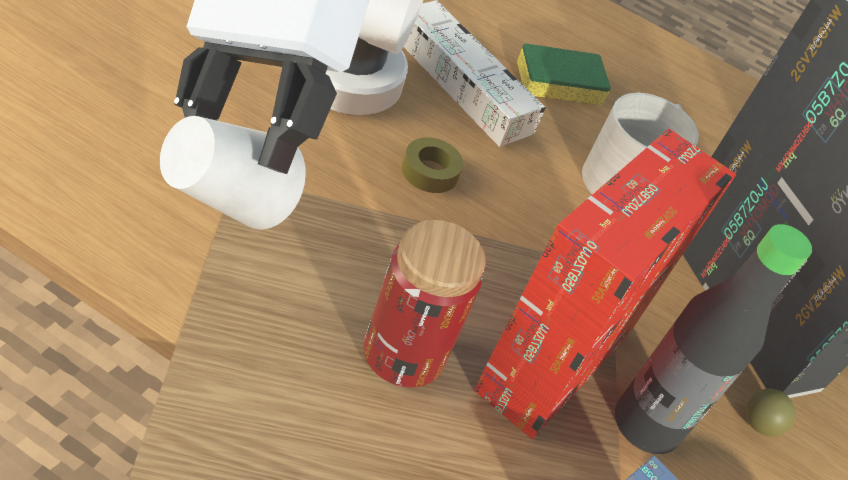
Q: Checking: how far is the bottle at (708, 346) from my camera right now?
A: around 68.0 cm
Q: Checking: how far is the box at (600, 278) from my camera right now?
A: around 63.0 cm
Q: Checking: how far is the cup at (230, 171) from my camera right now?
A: around 64.8 cm
